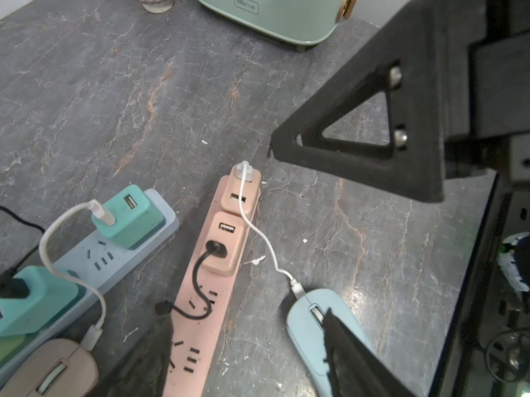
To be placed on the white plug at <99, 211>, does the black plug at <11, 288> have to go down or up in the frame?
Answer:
Up
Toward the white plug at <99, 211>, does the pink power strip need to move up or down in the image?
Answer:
Up
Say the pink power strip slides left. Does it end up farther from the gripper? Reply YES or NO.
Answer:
YES
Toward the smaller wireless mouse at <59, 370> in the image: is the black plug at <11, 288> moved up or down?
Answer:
Down
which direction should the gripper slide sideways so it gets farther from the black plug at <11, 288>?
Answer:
Right
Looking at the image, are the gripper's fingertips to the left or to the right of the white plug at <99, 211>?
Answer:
Right
